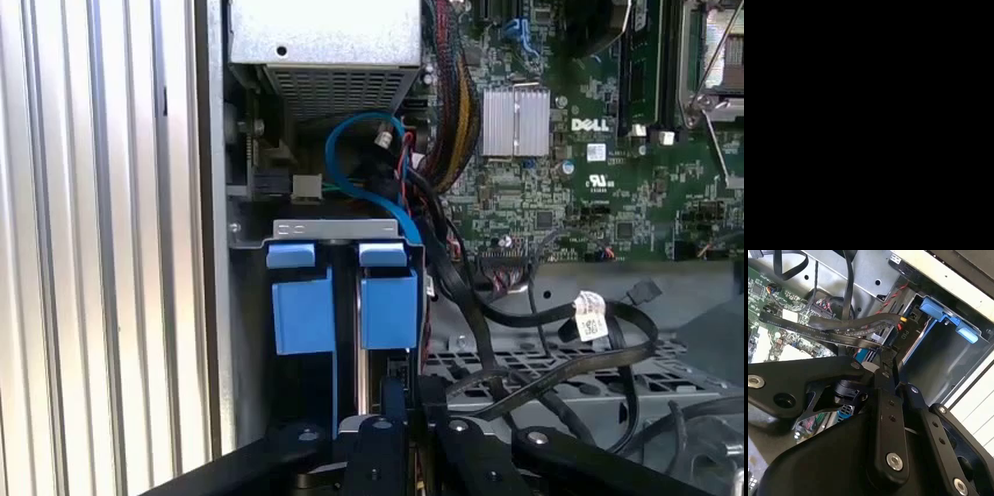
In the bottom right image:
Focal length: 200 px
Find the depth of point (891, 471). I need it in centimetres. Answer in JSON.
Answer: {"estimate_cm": 6.1}
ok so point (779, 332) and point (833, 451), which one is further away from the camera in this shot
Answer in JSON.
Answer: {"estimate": "point (779, 332)"}
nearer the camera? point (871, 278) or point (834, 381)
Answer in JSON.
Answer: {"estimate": "point (834, 381)"}
